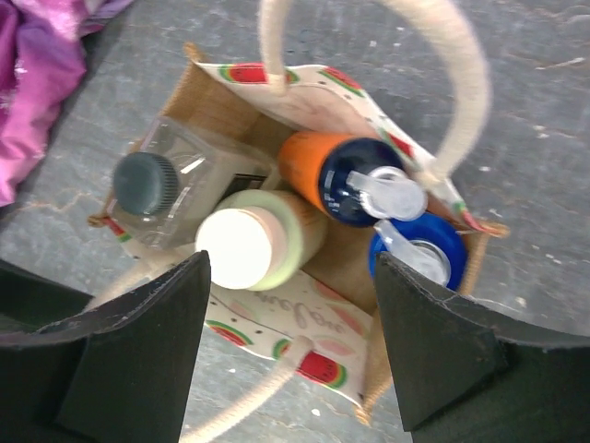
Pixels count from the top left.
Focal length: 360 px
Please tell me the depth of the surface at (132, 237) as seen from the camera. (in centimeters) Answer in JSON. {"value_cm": 22.1}
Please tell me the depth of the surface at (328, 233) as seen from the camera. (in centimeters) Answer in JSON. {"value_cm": 35.1}
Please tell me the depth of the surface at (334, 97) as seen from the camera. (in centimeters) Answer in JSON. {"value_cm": 22.5}
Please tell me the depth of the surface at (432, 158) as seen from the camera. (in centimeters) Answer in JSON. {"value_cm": 18.4}
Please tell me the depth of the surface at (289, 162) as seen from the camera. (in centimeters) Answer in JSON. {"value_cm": 29.2}
